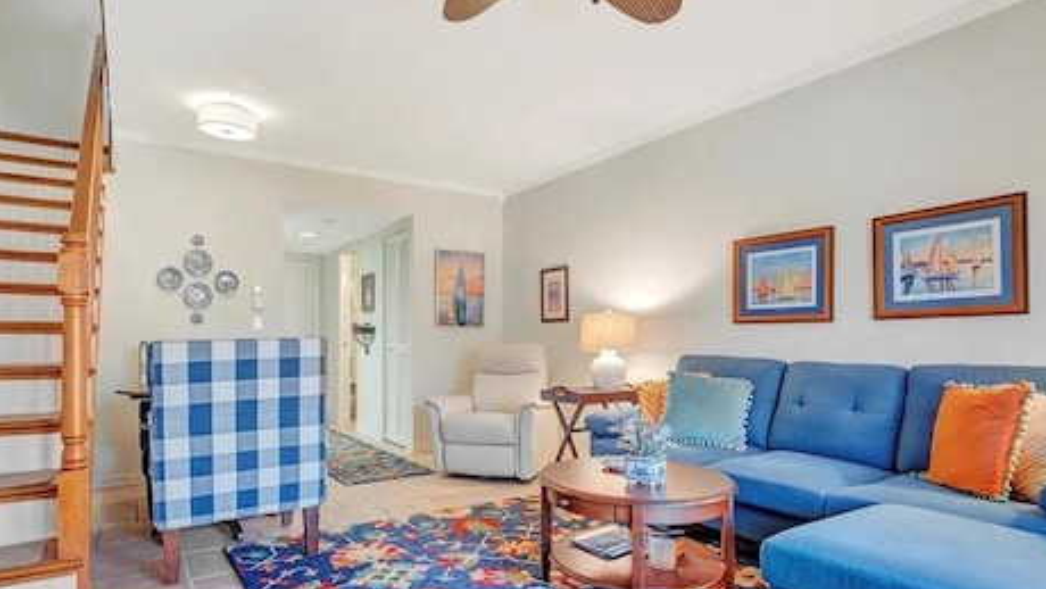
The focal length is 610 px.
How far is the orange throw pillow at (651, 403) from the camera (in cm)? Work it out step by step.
Edges: (654, 378), (654, 422)
Physical span ≈ 26.1 cm
Apparent span = 422 - 378 = 44 px
Depth = focal length × physical span / apparent span = 610 × 26.1 / 44 = 361.8 cm
